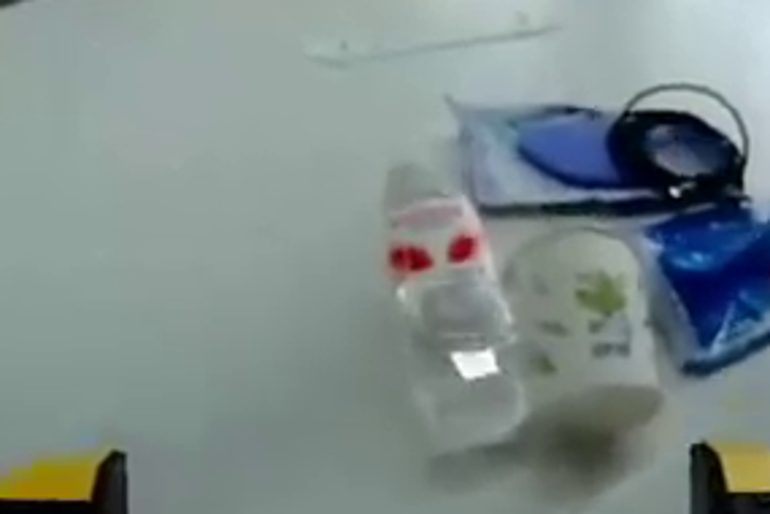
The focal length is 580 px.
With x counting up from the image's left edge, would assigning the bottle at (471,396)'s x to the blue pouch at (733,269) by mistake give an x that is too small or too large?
too small
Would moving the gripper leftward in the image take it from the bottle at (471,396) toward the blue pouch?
no
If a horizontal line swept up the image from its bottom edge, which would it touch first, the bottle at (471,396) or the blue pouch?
the bottle
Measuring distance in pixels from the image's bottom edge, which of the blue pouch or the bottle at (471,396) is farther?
the blue pouch
